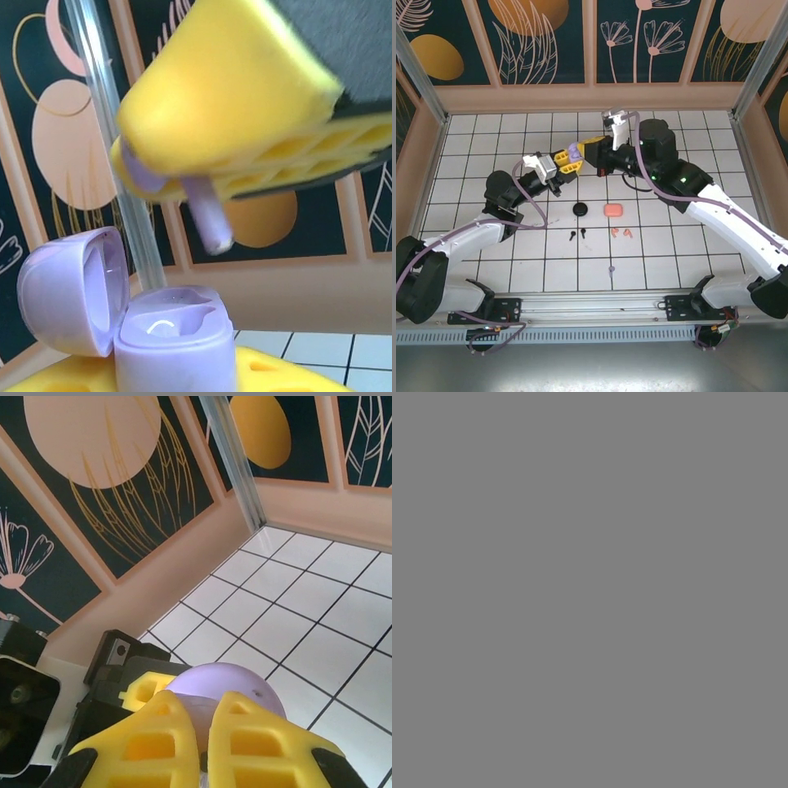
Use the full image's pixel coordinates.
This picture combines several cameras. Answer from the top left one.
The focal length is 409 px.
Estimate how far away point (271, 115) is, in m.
0.071
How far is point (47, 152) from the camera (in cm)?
71.3
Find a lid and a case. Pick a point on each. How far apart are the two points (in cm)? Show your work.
Lid: at (68, 292), depth ~ 6.3 cm
Case: at (173, 374), depth ~ 5.7 cm
Difference across the image ~ 1.9 cm
Depth difference = 6.3 - 5.7 = 0.6 cm
Distance = sqrt(difference across the image**2 + depth difference**2) = sqrt(1.9**2 + 0.6**2) = 2.0 cm
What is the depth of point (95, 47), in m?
0.807
